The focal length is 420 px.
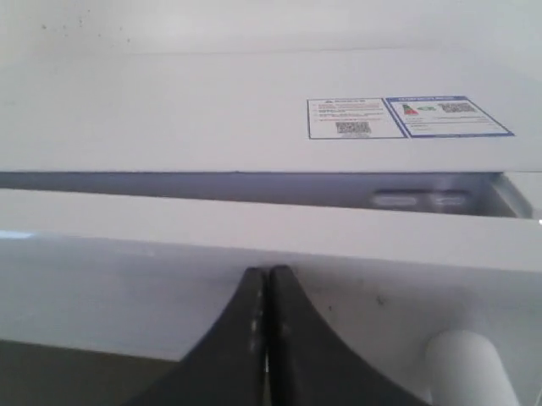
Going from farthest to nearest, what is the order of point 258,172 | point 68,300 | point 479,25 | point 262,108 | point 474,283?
point 479,25 > point 262,108 > point 258,172 > point 68,300 > point 474,283

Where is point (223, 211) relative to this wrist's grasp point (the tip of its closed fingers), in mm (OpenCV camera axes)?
(-14, -24, 13)

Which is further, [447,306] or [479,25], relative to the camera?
[479,25]

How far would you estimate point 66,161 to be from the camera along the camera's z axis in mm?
191

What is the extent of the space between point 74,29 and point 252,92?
271 mm

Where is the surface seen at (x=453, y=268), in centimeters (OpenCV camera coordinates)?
(4.7, 2.1, 10.9)

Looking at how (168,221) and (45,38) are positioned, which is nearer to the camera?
(168,221)

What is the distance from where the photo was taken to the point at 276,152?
0.611 feet

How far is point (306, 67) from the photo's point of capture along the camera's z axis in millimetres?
340

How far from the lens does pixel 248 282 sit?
0.340 feet

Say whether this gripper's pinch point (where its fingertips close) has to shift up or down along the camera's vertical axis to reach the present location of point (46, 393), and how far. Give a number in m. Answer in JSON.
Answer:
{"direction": "down", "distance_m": 0.073}

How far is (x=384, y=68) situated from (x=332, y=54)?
7.5 centimetres

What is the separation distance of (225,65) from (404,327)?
286 millimetres

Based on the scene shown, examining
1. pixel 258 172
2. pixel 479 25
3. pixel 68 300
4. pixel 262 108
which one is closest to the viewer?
pixel 68 300

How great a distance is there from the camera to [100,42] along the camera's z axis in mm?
444

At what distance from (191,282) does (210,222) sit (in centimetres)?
1.9

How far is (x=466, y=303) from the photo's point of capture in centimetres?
11.5

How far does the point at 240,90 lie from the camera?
0.282 metres

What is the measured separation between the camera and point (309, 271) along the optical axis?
11.7cm

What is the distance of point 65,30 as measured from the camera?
0.440 metres

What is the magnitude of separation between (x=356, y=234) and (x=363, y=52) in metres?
0.300

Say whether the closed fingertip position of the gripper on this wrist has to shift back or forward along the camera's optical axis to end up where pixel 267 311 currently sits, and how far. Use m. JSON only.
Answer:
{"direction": "back", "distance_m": 0.020}

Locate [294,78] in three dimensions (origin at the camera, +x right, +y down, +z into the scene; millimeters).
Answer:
(18, -79, 306)

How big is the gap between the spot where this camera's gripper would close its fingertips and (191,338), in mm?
42

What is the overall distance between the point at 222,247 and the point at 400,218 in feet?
0.176

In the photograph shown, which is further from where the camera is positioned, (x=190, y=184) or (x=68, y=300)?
(x=190, y=184)

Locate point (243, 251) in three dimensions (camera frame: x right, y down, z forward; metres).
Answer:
(-0.007, 0.019, 0.117)
